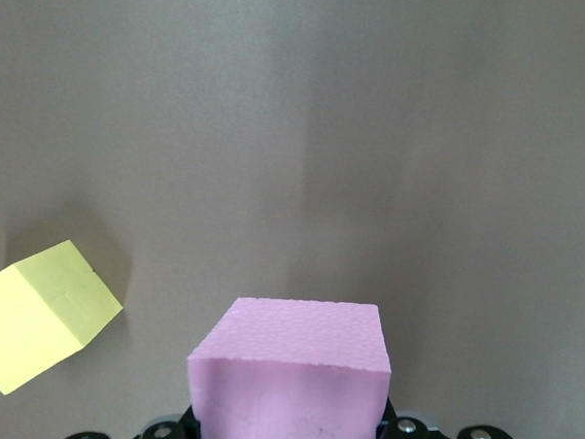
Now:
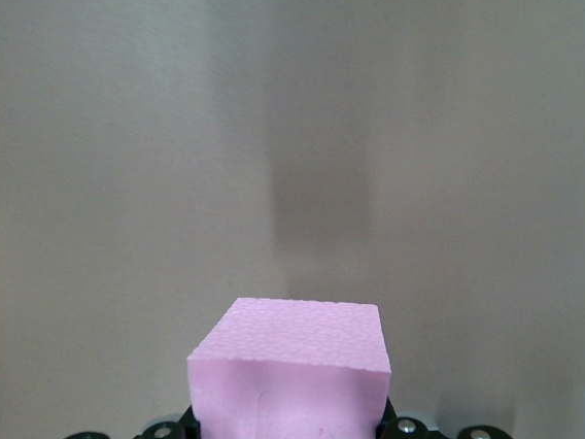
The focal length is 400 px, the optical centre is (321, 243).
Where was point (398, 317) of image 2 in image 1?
[453, 413]
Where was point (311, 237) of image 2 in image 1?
[403, 341]
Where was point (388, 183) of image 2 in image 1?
[474, 312]
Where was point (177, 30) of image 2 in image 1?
[344, 166]
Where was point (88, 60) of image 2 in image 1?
[267, 175]
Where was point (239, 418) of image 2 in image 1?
moved
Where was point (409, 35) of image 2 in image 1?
[522, 204]
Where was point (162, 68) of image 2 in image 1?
[324, 192]
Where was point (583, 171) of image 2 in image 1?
out of view
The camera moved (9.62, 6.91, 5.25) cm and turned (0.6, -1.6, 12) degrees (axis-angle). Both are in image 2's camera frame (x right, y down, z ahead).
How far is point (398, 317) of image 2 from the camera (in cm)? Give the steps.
Match in image 1: (453, 413)
Lens distortion: small
Corrected for the turn = (453, 413) rotated by (-0.6, 1.6, -12) degrees = (500, 387)
Disparity in x = 500 - 398 = 102 px
Pixels from centre = 500 - 321 = 179 px
Depth = (focal length * move right - pixels from centre * move ahead) / disparity = (400 * 9.62 - 179 * 5.25) / 102 = (3848 - 939.75) / 102 = 2908.25 / 102 = 28.5 cm
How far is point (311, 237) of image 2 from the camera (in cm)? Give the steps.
Match in image 1: (403, 341)
Lens distortion: small
Corrected for the turn = (403, 341) rotated by (-0.6, 1.6, -12) degrees = (434, 326)
Disparity in x = 434 - 311 = 123 px
Pixels from centre = 434 - 321 = 113 px
Depth = (focal length * move right - pixels from centre * move ahead) / disparity = (400 * 9.62 - 113 * 5.25) / 123 = (3848 - 593.25) / 123 = 3254.75 / 123 = 26.5 cm
